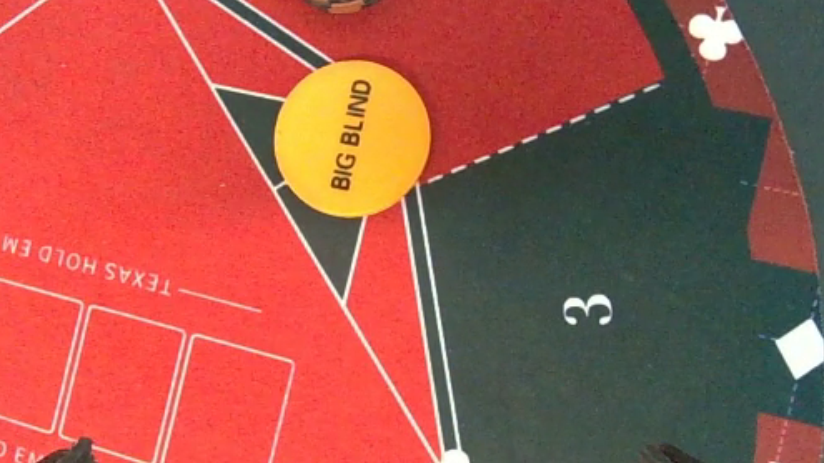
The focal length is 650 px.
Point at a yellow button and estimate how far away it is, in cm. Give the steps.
Position in the image: (353, 120)
Endpoints: (352, 60), (352, 217)
Size in pixels = 217 - 60 = 157 px
Real size ≈ 4.9 cm
Depth = focal length × real size / size in pixels = 650 × 4.9 / 157 = 20.3 cm
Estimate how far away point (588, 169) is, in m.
0.193
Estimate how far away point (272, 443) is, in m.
0.205
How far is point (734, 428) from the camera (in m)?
0.184
